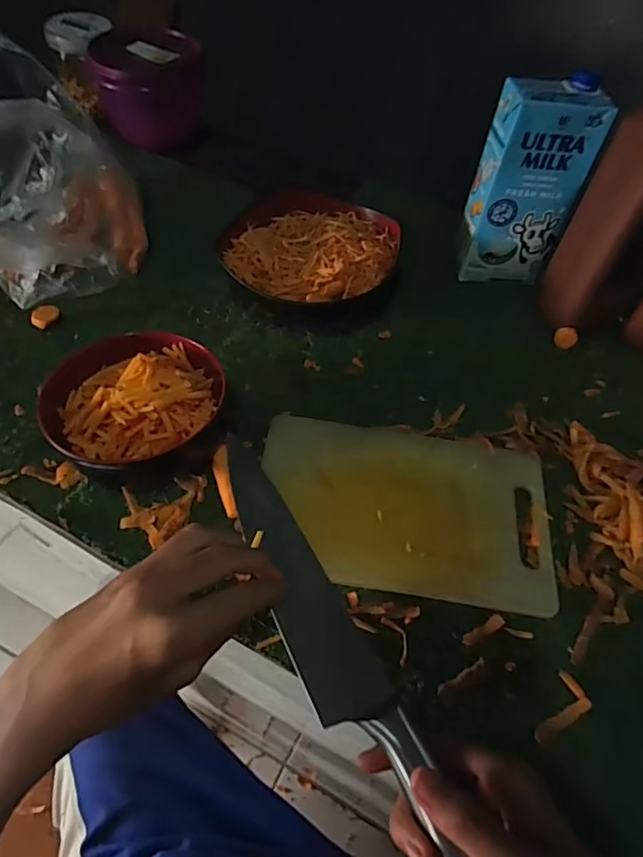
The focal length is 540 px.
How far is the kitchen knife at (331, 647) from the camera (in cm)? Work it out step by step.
Opposite edges: (230, 438), (445, 856)
True span across the line of sight: about 25.8 cm
Span in the image = sqrt((445 - 230)^2 + (856 - 438)^2) = 470 px
Distance = focal length * true span / span in the image = 540 * 25.8 / 470 = 29.6 cm
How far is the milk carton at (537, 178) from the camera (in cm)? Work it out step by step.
Opposite edges: (576, 74), (508, 280)
True span across the line of sight: about 23.1 cm
Span in the image = sqrt((576 - 508)^2 + (280 - 74)^2) = 217 px
Distance = focal length * true span / span in the image = 540 * 23.1 / 217 = 57.5 cm
